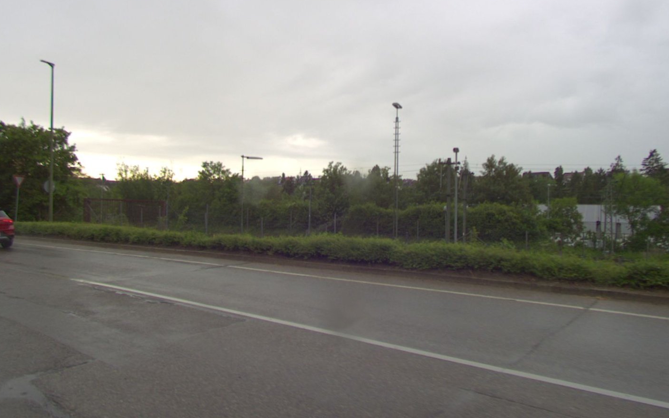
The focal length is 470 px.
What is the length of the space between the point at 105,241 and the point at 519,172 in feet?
177

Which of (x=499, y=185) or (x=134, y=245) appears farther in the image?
(x=499, y=185)

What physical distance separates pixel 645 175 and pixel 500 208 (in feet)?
48.2

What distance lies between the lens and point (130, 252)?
15225 millimetres

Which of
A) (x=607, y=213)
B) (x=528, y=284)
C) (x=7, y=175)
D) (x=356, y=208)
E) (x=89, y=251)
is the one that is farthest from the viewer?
(x=356, y=208)

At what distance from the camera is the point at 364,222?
6096 centimetres

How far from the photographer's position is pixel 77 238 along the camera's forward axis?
62.1 feet

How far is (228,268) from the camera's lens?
11317mm

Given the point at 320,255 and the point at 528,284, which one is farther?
the point at 320,255

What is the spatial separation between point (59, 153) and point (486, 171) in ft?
160

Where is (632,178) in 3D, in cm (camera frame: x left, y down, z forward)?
(-3077, -302, 4928)

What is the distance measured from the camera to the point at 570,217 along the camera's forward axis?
218 feet

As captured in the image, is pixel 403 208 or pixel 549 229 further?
pixel 403 208

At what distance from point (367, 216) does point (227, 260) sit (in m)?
48.4

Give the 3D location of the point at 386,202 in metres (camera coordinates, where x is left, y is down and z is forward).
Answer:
(-7.35, -0.89, 66.90)

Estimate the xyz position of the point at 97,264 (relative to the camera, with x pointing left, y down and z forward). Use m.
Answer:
(6.12, 1.40, 12.14)

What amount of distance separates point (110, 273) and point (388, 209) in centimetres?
5288

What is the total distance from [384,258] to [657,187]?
4878 centimetres

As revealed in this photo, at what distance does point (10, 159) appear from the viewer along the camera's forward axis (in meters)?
29.3

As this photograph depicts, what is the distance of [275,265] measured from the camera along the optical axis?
465 inches

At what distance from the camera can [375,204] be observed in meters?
68.5

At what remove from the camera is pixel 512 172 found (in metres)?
60.9

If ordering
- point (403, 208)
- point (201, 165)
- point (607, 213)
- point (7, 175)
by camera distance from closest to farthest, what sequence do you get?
point (7, 175)
point (607, 213)
point (403, 208)
point (201, 165)
